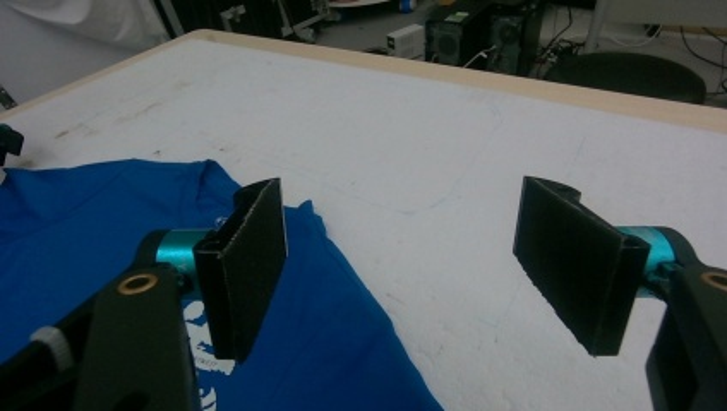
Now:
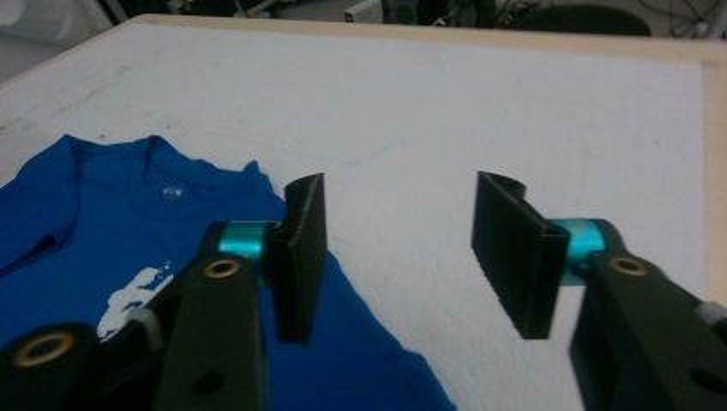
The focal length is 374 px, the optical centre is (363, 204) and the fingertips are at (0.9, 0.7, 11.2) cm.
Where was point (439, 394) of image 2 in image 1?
out of view
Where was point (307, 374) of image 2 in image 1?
out of view
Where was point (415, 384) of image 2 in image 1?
out of view
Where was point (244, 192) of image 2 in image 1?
[298, 232]
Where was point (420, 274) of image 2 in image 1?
[478, 348]
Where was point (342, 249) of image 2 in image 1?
[395, 307]
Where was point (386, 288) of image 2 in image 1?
[441, 358]
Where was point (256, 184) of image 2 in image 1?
[310, 224]
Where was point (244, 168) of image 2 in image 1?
[298, 206]
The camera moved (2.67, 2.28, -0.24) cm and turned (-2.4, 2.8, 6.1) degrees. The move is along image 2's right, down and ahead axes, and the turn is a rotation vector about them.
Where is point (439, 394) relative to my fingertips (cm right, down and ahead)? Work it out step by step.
Match in image 1: out of view, so can't triangulate
Depth by eye: about 15.9 cm
Right of the camera = (x - centre x) * depth / focal length = (439 - 363) * 15.9 / 374 = 3.2 cm
Down from the camera = (y - centre y) * depth / focal length = (394 - 204) * 15.9 / 374 = 8.1 cm
From the fingertips = (right, down, depth) - fingertips = (3.2, 8.1, 15.9) - (0.9, 0.7, 11.2) = (2.3, 7.4, 4.7) cm
Between the fingers? no
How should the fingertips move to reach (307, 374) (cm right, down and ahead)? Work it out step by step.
Match in image 1: out of view, so can't triangulate
Depth by eye: about 17.7 cm
Right of the camera = (x - centre x) * depth / focal length = (307 - 363) * 17.7 / 374 = -2.7 cm
Down from the camera = (y - centre y) * depth / focal length = (374 - 204) * 17.7 / 374 = 8.0 cm
From the fingertips = (right, down, depth) - fingertips = (-2.7, 8.0, 17.7) - (0.9, 0.7, 11.2) = (-3.6, 7.3, 6.5) cm
Between the fingers? no
